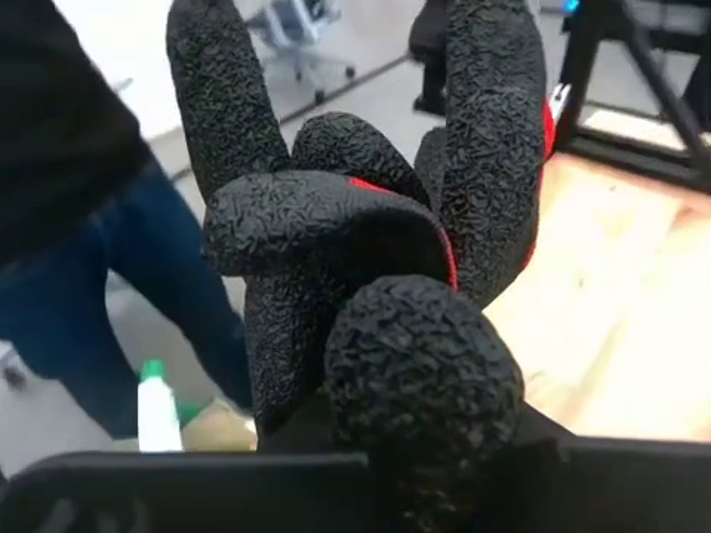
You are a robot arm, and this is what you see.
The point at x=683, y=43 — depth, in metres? Roughly 1.017 m.
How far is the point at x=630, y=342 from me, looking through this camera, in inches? Looks like 20.0 in.
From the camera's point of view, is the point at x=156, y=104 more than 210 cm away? Yes.
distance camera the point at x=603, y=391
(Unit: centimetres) Looks like 46.8 cm.
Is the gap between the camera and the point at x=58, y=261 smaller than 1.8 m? Yes.
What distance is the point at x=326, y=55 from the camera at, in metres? About 3.366 m.
